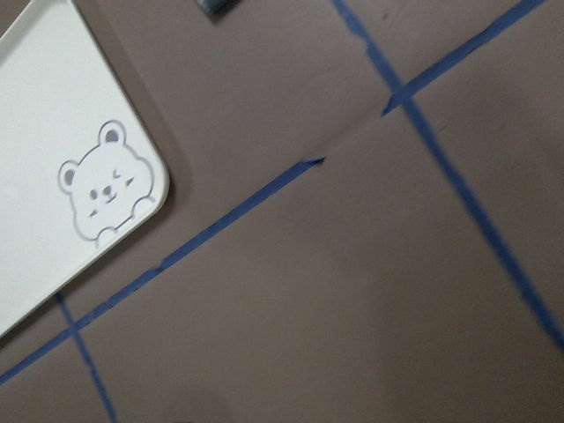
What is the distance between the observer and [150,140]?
383 mm

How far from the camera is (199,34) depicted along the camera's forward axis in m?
0.363

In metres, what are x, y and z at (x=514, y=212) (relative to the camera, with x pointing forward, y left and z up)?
(0.283, -0.160, -0.002)

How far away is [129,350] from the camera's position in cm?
40.4

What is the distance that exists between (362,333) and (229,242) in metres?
0.135

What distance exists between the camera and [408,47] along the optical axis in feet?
0.993

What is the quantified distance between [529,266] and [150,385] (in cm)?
34.7

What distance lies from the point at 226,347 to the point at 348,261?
5.42 inches

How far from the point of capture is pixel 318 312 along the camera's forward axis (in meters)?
0.334

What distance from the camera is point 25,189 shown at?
44.6 cm

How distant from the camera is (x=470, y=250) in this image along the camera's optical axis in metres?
0.293

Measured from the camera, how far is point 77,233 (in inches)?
16.54

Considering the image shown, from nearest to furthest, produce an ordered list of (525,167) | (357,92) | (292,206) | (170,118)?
1. (525,167)
2. (357,92)
3. (292,206)
4. (170,118)

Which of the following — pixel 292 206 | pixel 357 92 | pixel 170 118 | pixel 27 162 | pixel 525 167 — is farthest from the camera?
pixel 27 162

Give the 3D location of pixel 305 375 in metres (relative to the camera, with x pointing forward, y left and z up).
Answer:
(0.340, -0.019, -0.138)

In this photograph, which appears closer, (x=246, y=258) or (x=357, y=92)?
(x=357, y=92)

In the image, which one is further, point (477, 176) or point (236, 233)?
point (236, 233)

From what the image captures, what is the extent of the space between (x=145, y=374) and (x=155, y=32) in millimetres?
327

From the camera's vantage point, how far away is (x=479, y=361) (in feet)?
0.964

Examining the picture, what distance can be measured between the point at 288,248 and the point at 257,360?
4.07 inches

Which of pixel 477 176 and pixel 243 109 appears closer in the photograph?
pixel 477 176

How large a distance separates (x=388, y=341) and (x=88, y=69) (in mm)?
380

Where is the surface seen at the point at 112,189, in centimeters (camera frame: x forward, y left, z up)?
(40.2, 16.8, 2.1)
